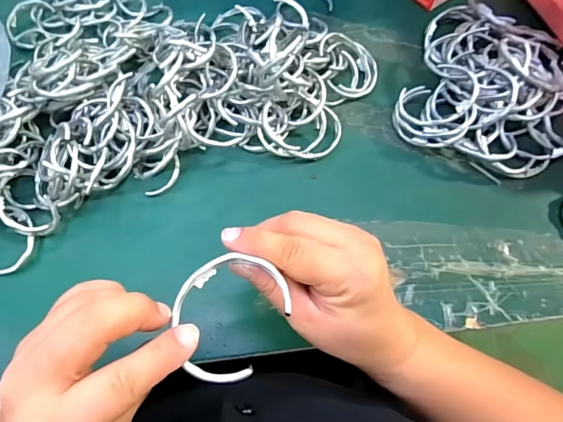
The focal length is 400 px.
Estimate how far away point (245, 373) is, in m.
0.201
